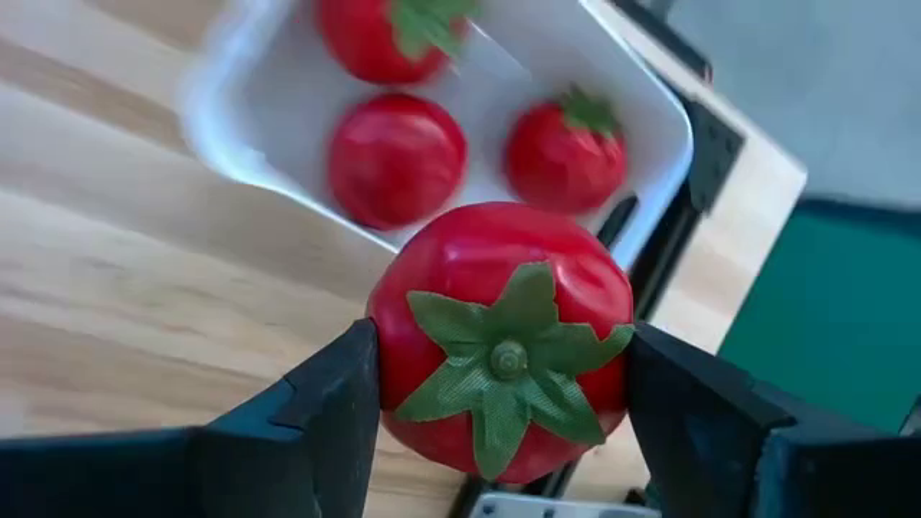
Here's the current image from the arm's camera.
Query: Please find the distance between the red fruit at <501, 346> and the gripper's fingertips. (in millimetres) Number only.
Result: 19
